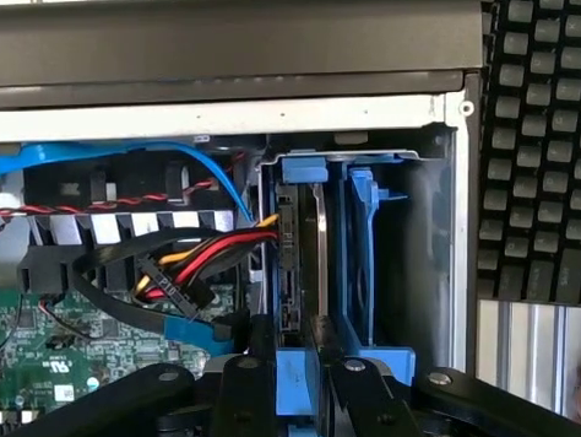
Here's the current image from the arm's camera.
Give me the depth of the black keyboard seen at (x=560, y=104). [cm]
Its depth is about 31.0 centimetres.
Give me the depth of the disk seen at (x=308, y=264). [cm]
Its depth is about 18.9 centimetres.
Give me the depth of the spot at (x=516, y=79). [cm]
Its depth is about 30.1 centimetres.
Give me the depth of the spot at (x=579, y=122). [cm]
Its depth is about 31.2 centimetres.
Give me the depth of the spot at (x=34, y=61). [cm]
Its depth is about 15.3 centimetres.
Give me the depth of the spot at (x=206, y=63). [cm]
Its depth is about 15.6 centimetres.
